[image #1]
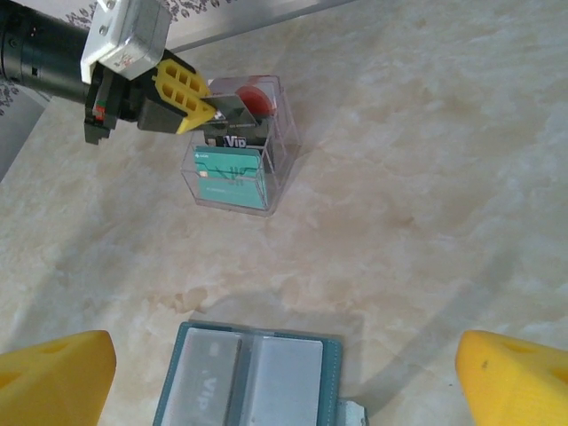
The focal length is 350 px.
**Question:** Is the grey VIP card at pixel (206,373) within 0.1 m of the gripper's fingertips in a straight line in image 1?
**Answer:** no

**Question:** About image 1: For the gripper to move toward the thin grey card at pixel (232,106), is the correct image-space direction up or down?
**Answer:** up

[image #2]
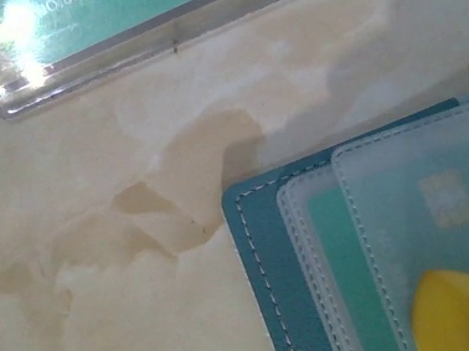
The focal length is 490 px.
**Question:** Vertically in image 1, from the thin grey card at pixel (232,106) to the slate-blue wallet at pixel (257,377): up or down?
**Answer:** down

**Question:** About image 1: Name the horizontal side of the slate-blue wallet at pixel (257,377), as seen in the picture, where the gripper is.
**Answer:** right

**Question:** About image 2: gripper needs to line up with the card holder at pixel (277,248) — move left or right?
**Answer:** right

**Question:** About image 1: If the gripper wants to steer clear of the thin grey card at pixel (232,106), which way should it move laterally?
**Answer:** right

